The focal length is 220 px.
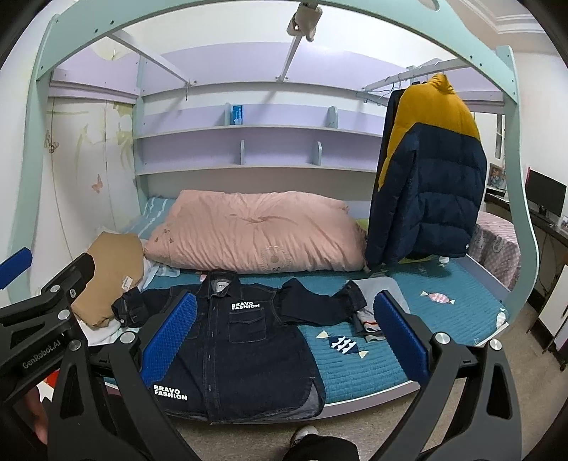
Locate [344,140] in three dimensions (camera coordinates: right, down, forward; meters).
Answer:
(0.358, -0.584, 1.270)

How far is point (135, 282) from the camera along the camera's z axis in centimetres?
67.8

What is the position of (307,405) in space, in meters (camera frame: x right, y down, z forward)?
(0.046, 0.409, 0.395)

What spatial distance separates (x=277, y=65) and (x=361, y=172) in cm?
88.4

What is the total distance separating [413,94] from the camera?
1.810 ft

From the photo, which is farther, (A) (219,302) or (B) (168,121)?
(B) (168,121)

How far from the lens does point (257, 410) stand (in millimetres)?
379

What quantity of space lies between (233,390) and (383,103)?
5.517ft

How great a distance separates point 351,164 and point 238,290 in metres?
1.05

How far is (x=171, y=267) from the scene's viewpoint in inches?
34.31

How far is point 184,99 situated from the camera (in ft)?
3.45

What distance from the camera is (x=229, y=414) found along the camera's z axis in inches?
14.34

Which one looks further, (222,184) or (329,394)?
(222,184)

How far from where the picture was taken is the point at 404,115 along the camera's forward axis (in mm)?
582

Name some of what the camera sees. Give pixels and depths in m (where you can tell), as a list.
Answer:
- teal mattress (443, 312): 0.652 m
- grey garment (368, 310)

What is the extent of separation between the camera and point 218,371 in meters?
0.46

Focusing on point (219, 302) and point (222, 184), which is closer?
point (219, 302)

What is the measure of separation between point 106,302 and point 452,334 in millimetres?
1192
